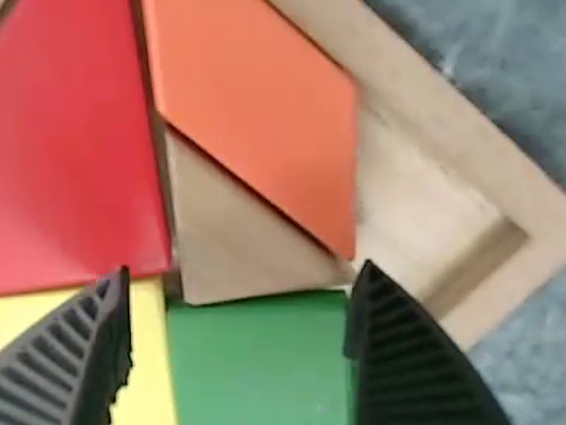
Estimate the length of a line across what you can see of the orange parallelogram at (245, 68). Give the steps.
Real size: about 2.4 cm
Edges: (185, 137), (288, 21)
Apparent size = sqrt((288 - 185)^2 + (137 - 21)^2) = 155 px
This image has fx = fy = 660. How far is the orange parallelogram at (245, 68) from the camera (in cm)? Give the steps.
Distance = focal length * real size / apparent size = 660 * 2.4 / 155 = 10.2 cm
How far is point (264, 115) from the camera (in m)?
0.105
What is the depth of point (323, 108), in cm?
10.5
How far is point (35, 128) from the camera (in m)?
0.107
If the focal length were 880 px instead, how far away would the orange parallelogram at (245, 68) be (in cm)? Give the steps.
Distance = focal length * real size / apparent size = 880 * 2.4 / 155 = 13.6 cm
